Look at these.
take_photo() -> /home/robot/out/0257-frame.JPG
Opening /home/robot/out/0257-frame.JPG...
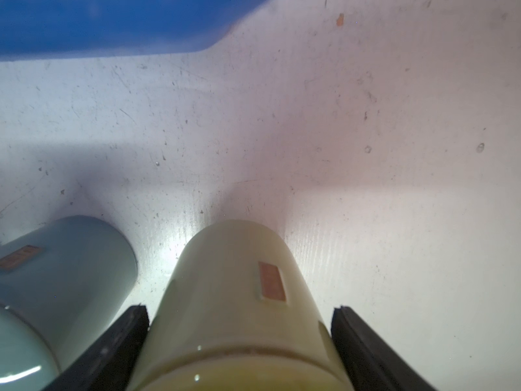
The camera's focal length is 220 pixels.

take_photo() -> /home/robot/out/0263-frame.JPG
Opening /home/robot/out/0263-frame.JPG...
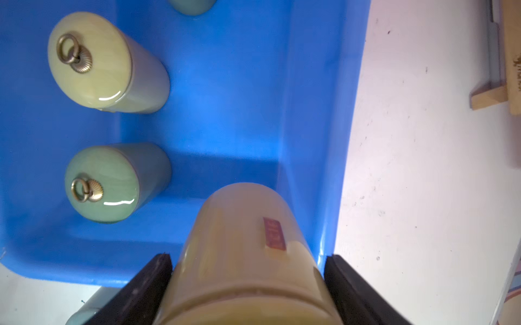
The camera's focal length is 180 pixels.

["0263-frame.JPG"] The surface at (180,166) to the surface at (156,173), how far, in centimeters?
Around 4.7 cm, point to point.

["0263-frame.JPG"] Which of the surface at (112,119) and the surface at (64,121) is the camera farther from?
The surface at (112,119), I'd say.

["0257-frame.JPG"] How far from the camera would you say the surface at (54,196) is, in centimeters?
The surface at (54,196) sits about 15.1 cm away.

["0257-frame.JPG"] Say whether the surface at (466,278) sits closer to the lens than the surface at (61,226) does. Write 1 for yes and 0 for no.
0

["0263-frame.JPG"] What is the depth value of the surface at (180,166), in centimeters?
Roughly 27.7 cm.

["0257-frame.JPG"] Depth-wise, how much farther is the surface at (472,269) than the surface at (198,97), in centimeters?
About 5.0 cm further away.

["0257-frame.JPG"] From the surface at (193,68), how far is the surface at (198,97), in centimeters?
That's roughly 1.6 cm.

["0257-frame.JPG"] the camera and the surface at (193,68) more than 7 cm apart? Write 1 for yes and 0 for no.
1

